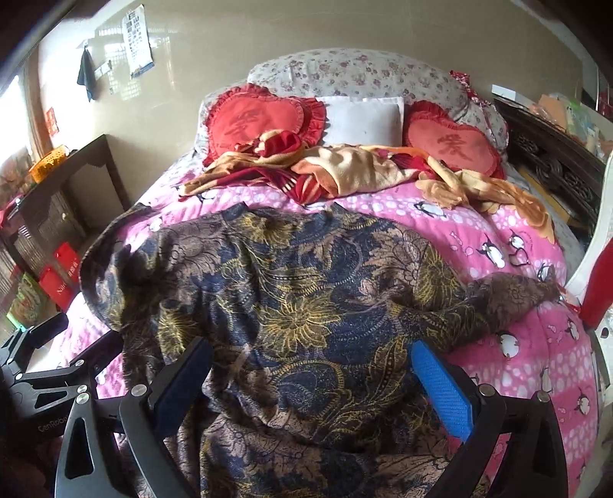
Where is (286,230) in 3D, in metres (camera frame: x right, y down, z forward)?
(-0.028, -0.053, 0.297)

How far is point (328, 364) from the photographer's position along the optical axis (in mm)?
206

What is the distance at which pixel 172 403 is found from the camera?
6.7 centimetres

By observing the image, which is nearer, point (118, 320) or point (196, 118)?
point (118, 320)

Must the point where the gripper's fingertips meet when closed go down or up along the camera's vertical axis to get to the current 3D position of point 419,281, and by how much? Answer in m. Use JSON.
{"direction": "up", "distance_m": 0.027}

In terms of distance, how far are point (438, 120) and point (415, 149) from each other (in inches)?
18.15

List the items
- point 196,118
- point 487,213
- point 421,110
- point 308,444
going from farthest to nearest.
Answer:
1. point 196,118
2. point 421,110
3. point 487,213
4. point 308,444

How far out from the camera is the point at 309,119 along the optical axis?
24.19 inches

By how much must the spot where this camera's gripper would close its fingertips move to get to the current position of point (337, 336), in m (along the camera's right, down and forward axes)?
(0.025, 0.023, 0.083)

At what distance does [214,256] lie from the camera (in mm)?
298

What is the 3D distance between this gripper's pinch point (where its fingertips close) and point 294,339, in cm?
10.2

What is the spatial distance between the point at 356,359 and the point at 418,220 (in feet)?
0.732

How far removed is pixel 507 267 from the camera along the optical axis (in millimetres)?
259

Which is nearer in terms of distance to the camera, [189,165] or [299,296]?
[299,296]

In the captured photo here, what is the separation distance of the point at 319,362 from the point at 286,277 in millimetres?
108

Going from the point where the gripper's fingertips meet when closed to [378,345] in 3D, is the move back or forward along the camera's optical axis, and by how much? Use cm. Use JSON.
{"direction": "forward", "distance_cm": 6.4}

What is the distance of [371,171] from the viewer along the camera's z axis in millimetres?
377

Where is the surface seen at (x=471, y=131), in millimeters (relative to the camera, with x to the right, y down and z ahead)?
(596, -517, 597)

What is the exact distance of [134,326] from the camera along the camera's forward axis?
0.814 ft

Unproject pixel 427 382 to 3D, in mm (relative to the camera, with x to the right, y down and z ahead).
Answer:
(54, 50, 90)

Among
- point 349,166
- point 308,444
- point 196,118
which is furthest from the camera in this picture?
point 196,118

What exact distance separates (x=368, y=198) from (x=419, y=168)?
15.5 centimetres

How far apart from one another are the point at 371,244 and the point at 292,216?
11.9cm

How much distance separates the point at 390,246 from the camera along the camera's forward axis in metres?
0.263

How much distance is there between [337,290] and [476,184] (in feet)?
1.357

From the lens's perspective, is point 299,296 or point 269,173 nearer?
point 299,296

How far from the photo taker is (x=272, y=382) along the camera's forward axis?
8.59 inches
